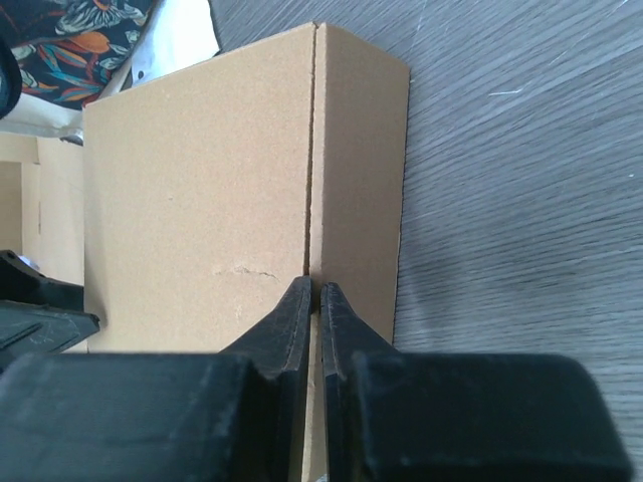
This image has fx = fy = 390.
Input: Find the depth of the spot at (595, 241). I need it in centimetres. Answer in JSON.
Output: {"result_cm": 13.8}
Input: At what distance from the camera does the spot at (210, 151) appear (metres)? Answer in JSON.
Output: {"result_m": 0.189}
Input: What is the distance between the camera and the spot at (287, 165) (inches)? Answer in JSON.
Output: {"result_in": 6.1}
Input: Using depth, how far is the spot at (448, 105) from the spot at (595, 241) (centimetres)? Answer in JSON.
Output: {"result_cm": 8.0}
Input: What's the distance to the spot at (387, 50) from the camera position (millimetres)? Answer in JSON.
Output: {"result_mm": 191}
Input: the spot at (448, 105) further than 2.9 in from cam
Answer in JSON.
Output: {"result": true}
